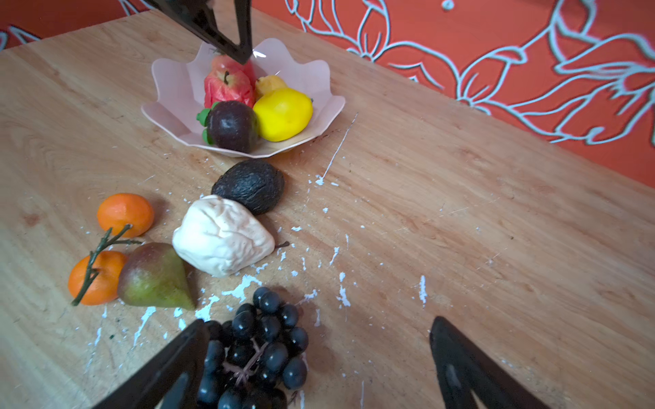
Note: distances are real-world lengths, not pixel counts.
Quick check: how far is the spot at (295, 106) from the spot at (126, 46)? 16.0 inches
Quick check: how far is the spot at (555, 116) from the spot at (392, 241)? 16.7 inches
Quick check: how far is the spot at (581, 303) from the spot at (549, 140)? 12.7 inches
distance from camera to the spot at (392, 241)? 11.2 inches
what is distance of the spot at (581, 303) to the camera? 10.7 inches
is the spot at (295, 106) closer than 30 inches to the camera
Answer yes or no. yes
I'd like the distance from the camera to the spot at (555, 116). 16.8 inches
